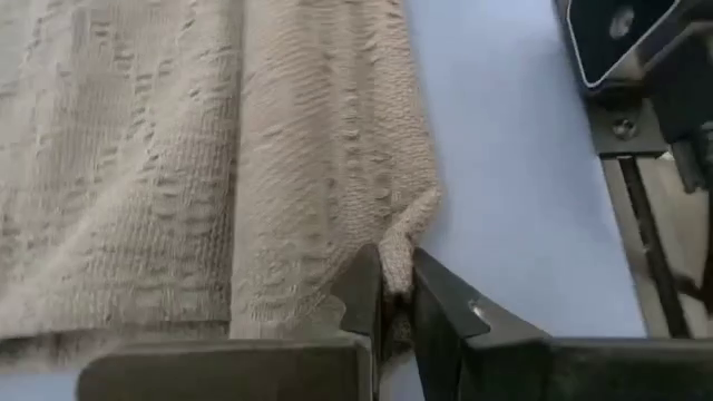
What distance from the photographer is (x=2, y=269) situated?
118 mm

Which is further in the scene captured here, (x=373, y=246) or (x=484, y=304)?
(x=373, y=246)

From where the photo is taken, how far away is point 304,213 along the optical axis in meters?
0.108

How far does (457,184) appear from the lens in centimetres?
12.8

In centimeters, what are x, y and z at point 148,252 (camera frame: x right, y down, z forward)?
(-6.5, 1.5, 11.1)

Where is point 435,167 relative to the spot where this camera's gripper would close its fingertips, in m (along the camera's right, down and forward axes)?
(0.016, -0.032, 0.015)

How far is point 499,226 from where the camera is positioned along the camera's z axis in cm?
12.2

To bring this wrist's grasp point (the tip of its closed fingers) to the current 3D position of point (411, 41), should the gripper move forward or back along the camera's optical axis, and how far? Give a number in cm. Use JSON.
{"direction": "forward", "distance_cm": 3.6}

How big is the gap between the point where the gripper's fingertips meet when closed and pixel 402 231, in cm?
1.2

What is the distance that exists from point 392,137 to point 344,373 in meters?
0.100

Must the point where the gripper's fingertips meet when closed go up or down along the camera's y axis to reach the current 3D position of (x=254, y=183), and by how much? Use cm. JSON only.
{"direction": "up", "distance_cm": 2.5}

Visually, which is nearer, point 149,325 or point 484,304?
point 484,304

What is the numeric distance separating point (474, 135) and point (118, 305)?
0.421ft

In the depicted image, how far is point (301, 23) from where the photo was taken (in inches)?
4.94

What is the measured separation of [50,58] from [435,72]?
149mm

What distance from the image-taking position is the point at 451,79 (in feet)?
0.453

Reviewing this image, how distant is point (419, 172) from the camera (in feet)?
0.406

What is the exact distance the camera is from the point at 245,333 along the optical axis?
3.92 inches

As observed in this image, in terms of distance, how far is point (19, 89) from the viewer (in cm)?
13.6

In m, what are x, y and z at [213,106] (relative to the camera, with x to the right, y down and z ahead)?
(-0.051, -0.034, 0.125)

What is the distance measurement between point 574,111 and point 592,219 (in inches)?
1.61

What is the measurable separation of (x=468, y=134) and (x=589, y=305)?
6.9 centimetres

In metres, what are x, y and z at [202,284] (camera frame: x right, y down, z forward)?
(-0.050, 0.026, 0.114)

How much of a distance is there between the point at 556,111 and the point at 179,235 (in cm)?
13.8
